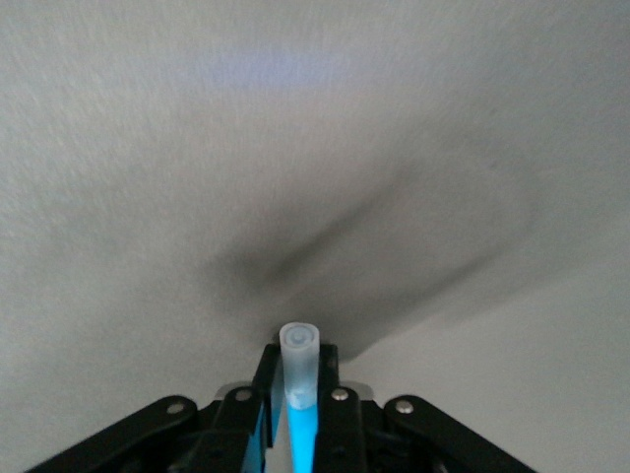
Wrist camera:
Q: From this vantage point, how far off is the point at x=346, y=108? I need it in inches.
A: About 4.6in.
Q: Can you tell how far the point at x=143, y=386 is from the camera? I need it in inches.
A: About 6.2in.
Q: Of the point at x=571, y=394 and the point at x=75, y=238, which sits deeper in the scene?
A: The point at x=571, y=394.
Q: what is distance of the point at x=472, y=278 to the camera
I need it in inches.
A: About 6.1in.
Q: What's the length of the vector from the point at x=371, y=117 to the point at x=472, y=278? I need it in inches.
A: About 3.1in.
